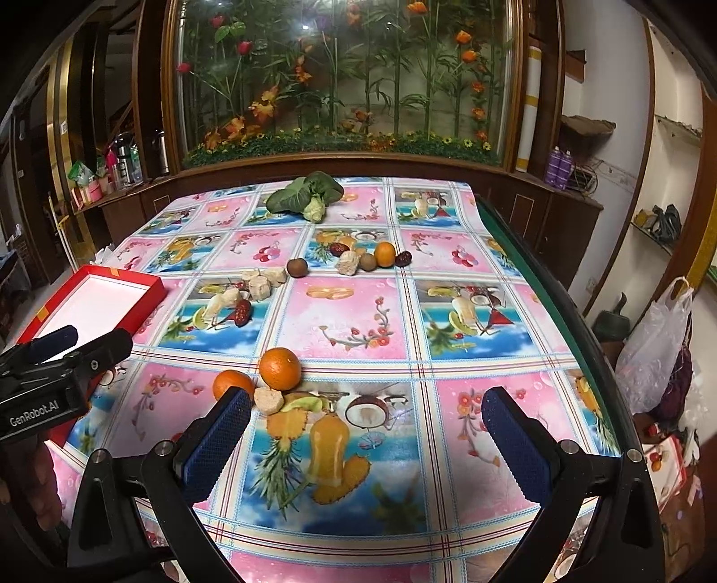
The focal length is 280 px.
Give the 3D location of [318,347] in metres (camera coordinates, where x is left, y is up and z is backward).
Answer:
(0.044, -0.038, -0.257)

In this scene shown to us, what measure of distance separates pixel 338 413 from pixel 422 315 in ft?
0.47

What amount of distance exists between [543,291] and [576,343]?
10.3 centimetres

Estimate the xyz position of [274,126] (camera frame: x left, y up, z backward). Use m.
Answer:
(0.452, 0.897, -1.096)

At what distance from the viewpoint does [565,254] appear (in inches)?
49.32

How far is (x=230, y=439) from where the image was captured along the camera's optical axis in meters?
0.08

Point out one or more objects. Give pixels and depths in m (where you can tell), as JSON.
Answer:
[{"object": "plastic bag", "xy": [654, 341]}, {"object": "pale fruit chunk", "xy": [268, 399], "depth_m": 0.198}]

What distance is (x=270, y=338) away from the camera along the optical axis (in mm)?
262

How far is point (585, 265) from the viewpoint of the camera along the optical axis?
4.124 feet

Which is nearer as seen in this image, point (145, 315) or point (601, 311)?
point (145, 315)

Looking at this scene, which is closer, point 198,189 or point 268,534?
point 268,534

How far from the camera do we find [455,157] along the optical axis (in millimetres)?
1191

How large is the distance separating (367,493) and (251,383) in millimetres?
123

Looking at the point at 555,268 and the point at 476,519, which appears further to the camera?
the point at 555,268

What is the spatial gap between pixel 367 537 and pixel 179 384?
0.679 ft

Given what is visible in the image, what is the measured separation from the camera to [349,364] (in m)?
0.24

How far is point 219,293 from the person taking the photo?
311 mm

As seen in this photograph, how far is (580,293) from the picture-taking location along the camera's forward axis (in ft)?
4.27
